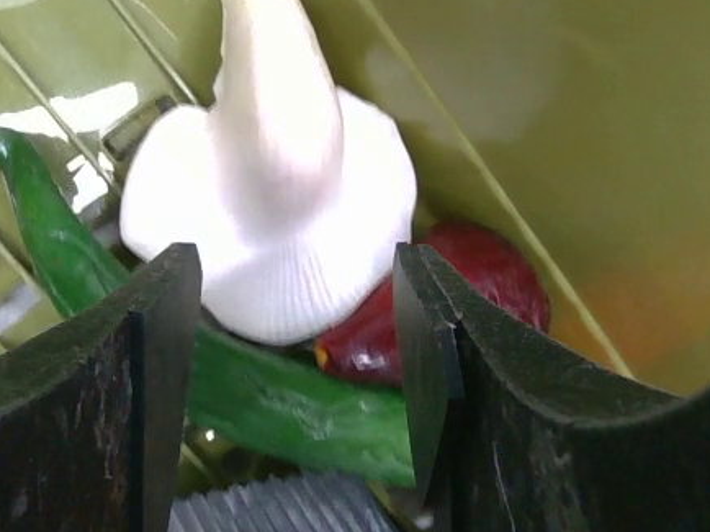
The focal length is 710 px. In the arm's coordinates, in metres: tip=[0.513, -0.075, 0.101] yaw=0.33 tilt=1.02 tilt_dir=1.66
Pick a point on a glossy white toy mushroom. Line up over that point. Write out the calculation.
Glossy white toy mushroom: at (278, 182)
Going straight down, the gripper lands at: (250, 255)
Error right in the picture: about 0.005 m
Error up in the picture: about 0.018 m
Picture right, in the arm's axes = (cos(yaw), sin(yaw)) = (cos(0.33), sin(0.33)) = (0.946, 0.324)
Picture up, in the arm's axes = (-sin(yaw), cos(yaw)) = (-0.324, 0.946)
Move = error right * picture right + error up * picture up = 0.005 * (0.946, 0.324) + 0.018 * (-0.324, 0.946) = (-0.001, 0.019) m
Goal = tip + move = (0.513, -0.075) + (-0.001, 0.019) = (0.512, -0.056) m
Distance to move = sqrt((-0.001)^2 + 0.019^2) = 0.019 m
Lined up before the move (within 0.02 m)? 0.019 < 0.02, so yes
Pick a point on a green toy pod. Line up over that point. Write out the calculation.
Green toy pod: at (54, 239)
Going straight down, the gripper lands at: (250, 255)
Error right in the picture: about -0.047 m
Error up in the picture: about 0.004 m
Picture right, in the arm's axes = (cos(yaw), sin(yaw)) = (cos(0.33), sin(0.33)) = (0.946, 0.324)
Picture up, in the arm's axes = (-sin(yaw), cos(yaw)) = (-0.324, 0.946)
Move = error right * picture right + error up * picture up = -0.047 * (0.946, 0.324) + 0.004 * (-0.324, 0.946) = (-0.046, -0.011) m
Goal = tip + move = (0.513, -0.075) + (-0.046, -0.011) = (0.467, -0.086) m
Distance to move = sqrt((-0.046)^2 + (-0.011)^2) = 0.047 m
Lined up before the move (within 0.02 m)? 0.047 >= 0.02, so no
